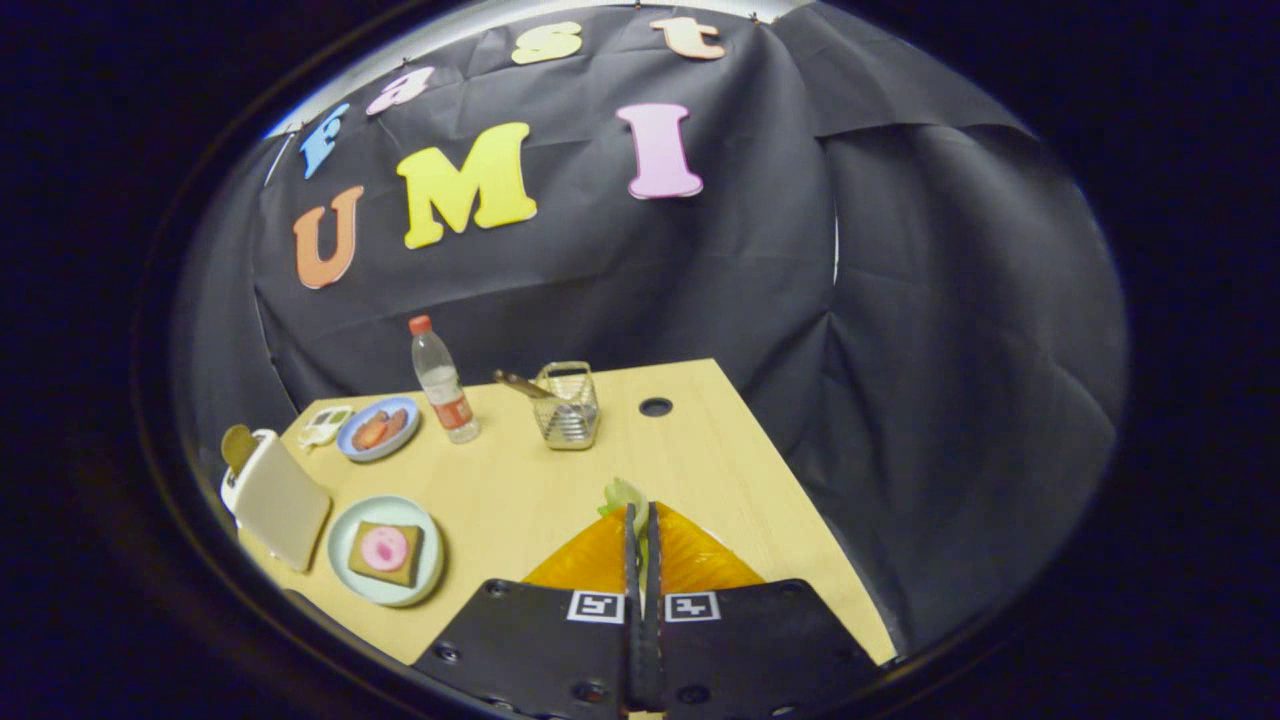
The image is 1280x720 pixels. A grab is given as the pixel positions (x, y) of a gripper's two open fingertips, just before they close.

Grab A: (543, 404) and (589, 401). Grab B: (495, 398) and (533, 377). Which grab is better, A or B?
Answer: B

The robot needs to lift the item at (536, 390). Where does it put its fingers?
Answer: [[498, 396], [536, 376]]

